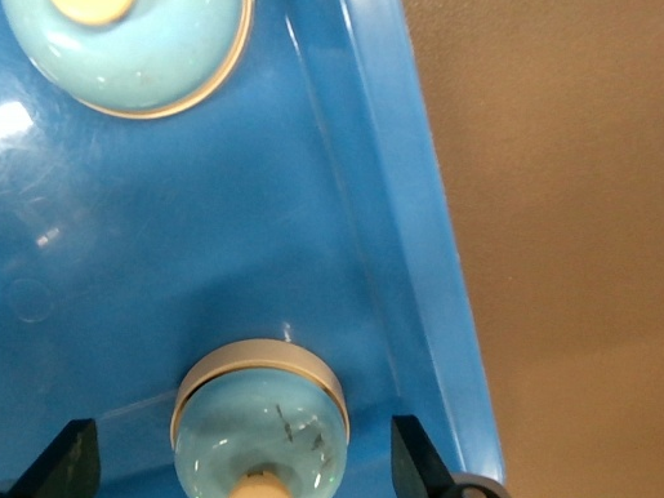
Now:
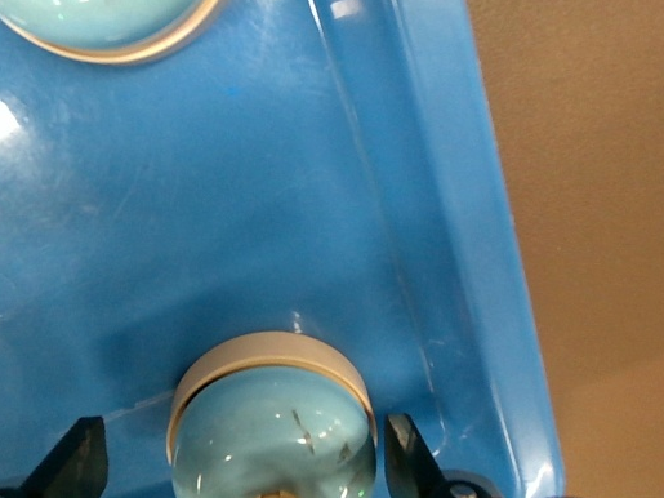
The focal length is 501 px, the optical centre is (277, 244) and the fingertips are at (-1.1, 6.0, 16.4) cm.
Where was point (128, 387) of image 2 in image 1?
[139, 383]
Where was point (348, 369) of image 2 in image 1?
[326, 372]
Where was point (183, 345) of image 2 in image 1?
[187, 348]
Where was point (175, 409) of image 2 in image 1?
[179, 402]
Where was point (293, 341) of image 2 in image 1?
[279, 347]
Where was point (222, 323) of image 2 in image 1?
[222, 330]
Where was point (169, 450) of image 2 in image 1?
[172, 437]
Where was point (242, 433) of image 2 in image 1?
[235, 423]
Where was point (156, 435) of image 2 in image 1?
[162, 424]
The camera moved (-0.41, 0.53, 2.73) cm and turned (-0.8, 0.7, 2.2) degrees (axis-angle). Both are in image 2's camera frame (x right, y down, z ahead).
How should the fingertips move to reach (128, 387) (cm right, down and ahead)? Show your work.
Match in image 1: (139, 383)
Lens distortion: small, but the shift is too small to rely on once the turn is undone
Depth by eye: about 15.6 cm
Right of the camera = (x - centre x) * depth / focal length = (128 - 277) * 15.6 / 501 = -4.6 cm
Down from the camera = (y - centre y) * depth / focal length = (387 - 244) * 15.6 / 501 = 4.5 cm
Offset = (right, down, depth) - fingertips = (-4.6, 4.5, 15.6) - (-1.1, 6.0, 16.4) = (-3.5, -1.5, -0.8) cm
Is that point where the fingertips would close? maybe
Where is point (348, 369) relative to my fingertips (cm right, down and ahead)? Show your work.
Match in image 1: (326, 372)
Lens distortion: small
Corrected for the turn = (326, 372) rotated by (0.8, -0.7, -2.2) degrees = (324, 363)
Shift in x = 324 - 348 = -24 px
Pixels from centre = 324 - 277 = 47 px
Depth = (focal length * move right - pixels from centre * move ahead) / shift = (501 * (-0.41) - 47 * 2.73) / (-24) = (-205.41 - 128.31) / (-24) = -333.72 / (-24) = 13.9 cm
Right of the camera = (x - centre x) * depth / focal length = (348 - 277) * 13.9 / 501 = 2.0 cm
Down from the camera = (y - centre y) * depth / focal length = (369 - 244) * 13.9 / 501 = 3.5 cm
Offset = (right, down, depth) - fingertips = (2.0, 3.5, 13.9) - (-1.1, 6.0, 16.4) = (3.1, -2.5, -2.5) cm
Is that point where the fingertips would close? no
